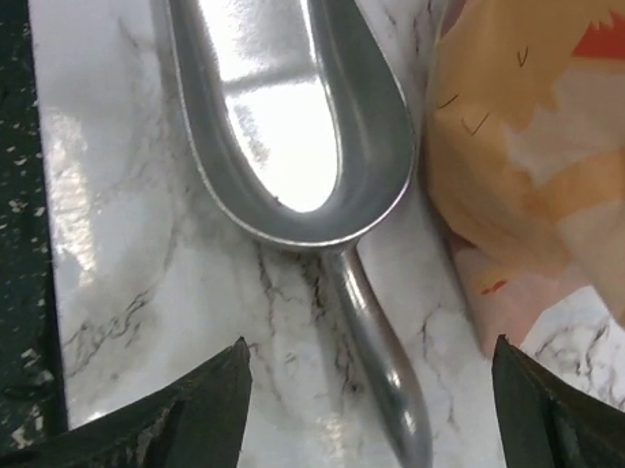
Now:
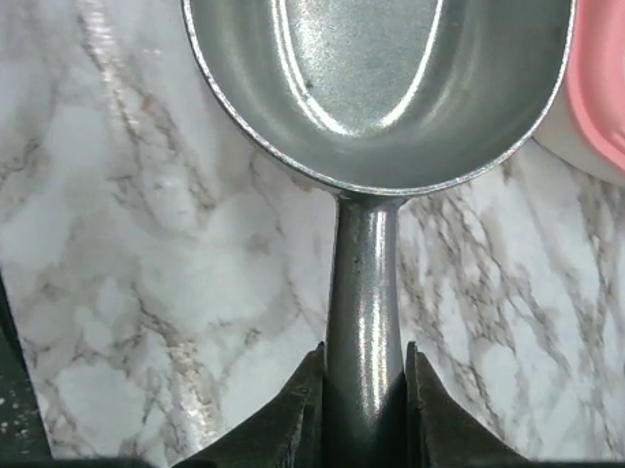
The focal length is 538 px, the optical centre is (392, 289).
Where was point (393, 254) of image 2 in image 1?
moved
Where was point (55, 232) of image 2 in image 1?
hidden
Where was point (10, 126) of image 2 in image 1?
[115, 278]
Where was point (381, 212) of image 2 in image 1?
moved
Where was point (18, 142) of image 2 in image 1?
[121, 299]
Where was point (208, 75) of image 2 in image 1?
moved
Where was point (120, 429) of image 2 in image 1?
out of view
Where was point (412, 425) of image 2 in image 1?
on the gripper
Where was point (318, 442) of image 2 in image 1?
on the gripper
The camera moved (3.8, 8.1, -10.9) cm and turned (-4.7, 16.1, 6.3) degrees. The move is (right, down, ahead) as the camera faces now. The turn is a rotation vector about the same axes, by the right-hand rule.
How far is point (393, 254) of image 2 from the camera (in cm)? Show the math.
In image 1: it moved, so can't triangulate
Depth by eye ≈ 12.2 cm
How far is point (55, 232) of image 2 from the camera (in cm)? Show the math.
In image 1: hidden, so can't triangulate
Depth by eye ≈ 29.2 cm
